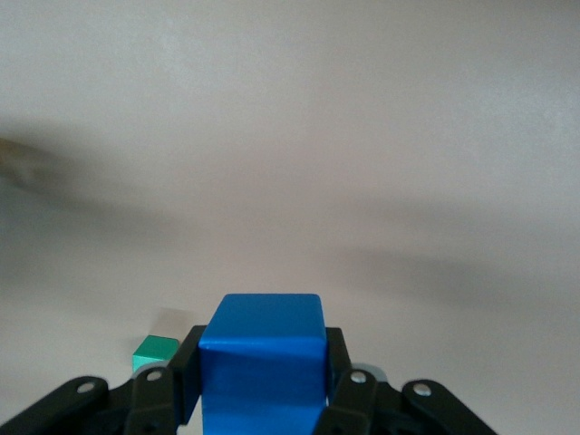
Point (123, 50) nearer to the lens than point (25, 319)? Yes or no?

Yes

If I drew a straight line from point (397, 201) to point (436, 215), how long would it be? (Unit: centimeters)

5.5

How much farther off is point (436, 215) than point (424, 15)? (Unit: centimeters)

6.2

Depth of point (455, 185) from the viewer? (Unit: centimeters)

45.0

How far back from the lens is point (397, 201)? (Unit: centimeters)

46.1

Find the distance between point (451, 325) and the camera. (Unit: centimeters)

50.4

